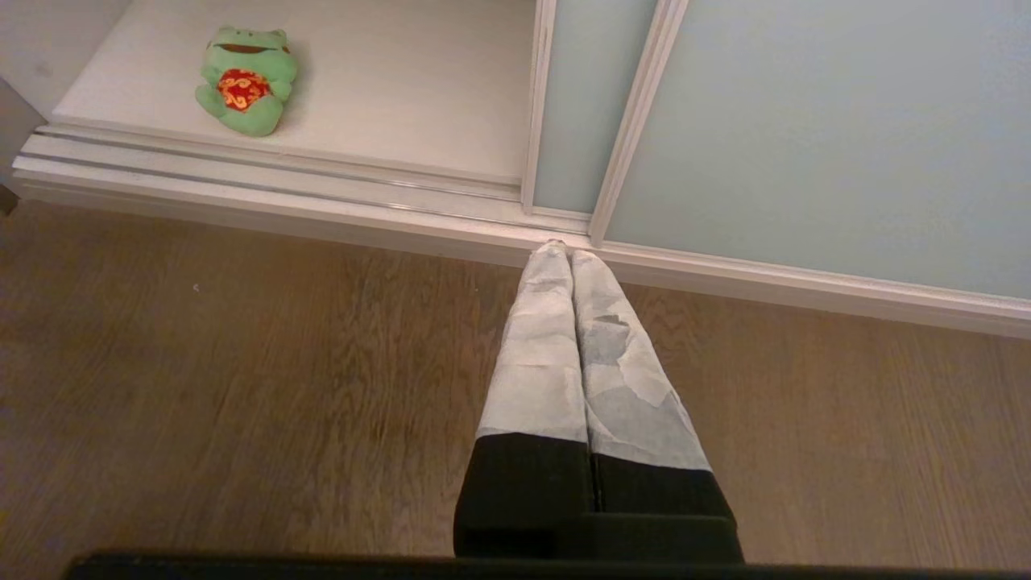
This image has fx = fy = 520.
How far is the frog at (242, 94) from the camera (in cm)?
78.3
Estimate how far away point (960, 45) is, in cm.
41.6
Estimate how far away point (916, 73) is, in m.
0.441
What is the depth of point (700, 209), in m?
0.630
